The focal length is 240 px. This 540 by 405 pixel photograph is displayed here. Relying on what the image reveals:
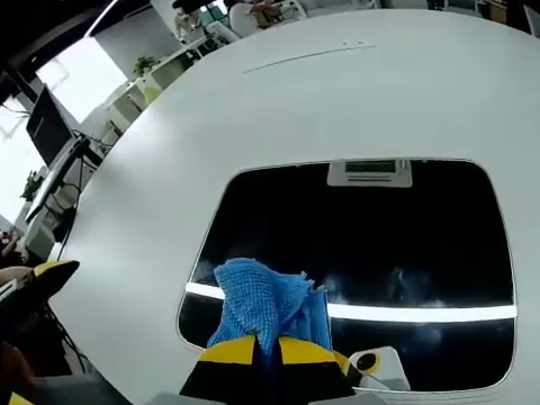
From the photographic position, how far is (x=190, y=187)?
0.266 metres

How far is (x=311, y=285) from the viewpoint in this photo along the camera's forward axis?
119 millimetres

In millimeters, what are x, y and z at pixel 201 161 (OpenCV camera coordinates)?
(-86, -54, 292)

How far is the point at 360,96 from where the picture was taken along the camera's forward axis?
0.830 ft

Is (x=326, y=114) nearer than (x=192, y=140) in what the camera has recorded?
Yes

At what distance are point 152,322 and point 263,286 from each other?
12.9cm

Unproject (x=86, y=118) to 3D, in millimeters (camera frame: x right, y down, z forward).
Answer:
(-3466, -1776, 3349)

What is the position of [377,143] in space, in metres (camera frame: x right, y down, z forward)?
(0.097, -0.055, 0.195)

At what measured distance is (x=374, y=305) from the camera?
11.4 centimetres

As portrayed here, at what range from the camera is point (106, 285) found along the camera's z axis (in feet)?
0.741

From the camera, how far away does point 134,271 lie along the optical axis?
0.217 metres

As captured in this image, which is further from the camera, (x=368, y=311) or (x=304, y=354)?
(x=368, y=311)

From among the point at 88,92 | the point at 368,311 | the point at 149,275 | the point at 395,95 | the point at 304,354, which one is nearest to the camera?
the point at 304,354

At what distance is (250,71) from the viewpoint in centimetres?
48.0

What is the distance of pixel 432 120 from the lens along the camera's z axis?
18.7cm

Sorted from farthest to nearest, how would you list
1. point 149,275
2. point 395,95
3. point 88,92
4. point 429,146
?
point 88,92
point 395,95
point 149,275
point 429,146

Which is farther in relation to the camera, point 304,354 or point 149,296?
point 149,296

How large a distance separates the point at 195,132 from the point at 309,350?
36.2cm

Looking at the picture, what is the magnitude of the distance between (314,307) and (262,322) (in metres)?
0.030

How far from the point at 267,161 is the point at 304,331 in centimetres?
17.0

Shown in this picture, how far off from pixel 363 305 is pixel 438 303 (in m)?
0.045

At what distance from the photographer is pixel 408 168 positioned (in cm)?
16.0

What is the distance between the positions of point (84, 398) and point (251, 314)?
0.211m
